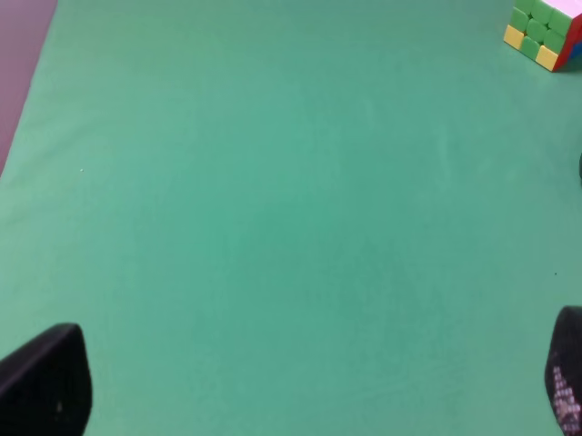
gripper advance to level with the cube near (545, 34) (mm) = 375
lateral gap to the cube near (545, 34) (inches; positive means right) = 7.9
